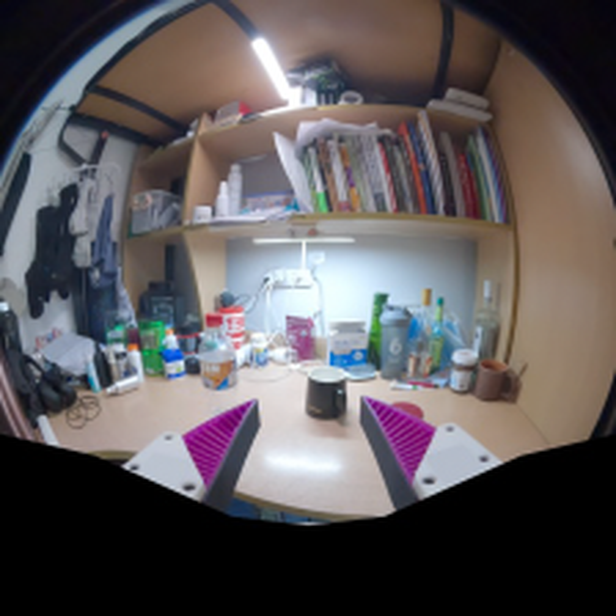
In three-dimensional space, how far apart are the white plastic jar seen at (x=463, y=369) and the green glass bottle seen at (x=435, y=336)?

154 mm

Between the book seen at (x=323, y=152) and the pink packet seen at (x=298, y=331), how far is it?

595 mm

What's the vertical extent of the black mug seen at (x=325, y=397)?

96 mm

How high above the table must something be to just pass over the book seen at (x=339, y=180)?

705 mm

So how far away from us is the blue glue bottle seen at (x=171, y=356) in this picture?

640 mm

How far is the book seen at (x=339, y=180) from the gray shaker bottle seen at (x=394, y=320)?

425 mm

